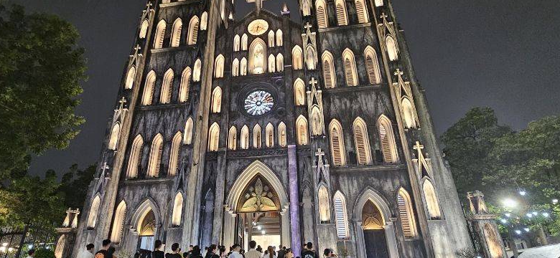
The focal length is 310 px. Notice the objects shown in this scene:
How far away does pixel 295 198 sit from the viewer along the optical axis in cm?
1600

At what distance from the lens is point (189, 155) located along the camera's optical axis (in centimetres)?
1691

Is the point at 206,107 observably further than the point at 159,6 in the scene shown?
No

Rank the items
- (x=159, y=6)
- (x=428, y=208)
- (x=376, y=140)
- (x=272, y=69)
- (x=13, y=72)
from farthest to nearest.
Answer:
(x=159, y=6)
(x=272, y=69)
(x=376, y=140)
(x=428, y=208)
(x=13, y=72)

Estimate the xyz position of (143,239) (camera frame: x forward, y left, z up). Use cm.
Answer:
(1696, 772, -624)

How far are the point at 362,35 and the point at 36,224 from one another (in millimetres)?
23988

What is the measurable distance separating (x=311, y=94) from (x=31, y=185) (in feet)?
57.9

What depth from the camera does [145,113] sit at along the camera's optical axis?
20.1m

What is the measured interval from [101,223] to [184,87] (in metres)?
9.67

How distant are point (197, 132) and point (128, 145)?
485 cm

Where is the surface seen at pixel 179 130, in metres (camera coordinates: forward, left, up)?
(18.92, 6.19, -0.12)

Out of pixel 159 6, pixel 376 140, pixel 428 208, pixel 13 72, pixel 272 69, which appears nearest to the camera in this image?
pixel 13 72

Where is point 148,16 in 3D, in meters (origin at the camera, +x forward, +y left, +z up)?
(24.15, 10.27, 8.69)

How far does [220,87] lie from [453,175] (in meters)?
19.4

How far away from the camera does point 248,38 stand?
22.8 metres

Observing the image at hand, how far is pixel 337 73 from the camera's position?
19.9m

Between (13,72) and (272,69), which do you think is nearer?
(13,72)

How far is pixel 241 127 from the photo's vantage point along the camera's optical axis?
62.8 feet

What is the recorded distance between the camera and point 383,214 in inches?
623

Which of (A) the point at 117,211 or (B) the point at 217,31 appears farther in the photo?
(B) the point at 217,31

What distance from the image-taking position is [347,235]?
48.4 ft

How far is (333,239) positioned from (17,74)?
13.2 metres

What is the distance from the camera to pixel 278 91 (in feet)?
65.8
